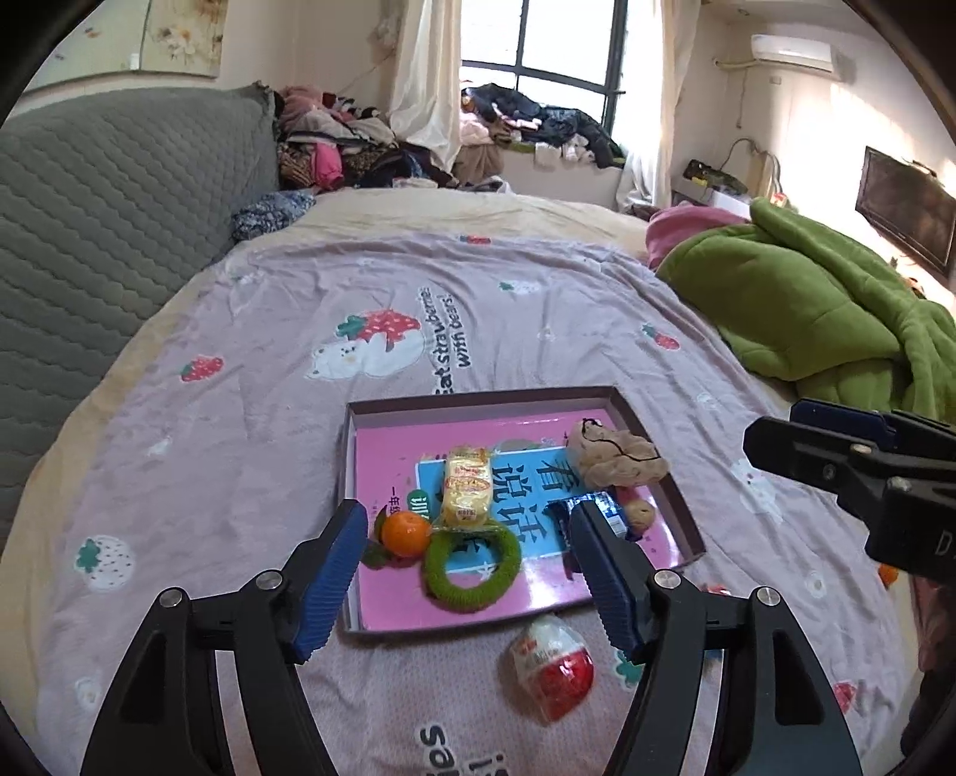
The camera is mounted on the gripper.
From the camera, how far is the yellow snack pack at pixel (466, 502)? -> Around 27.2 cm.
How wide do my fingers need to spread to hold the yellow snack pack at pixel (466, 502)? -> Around 3.8 cm.
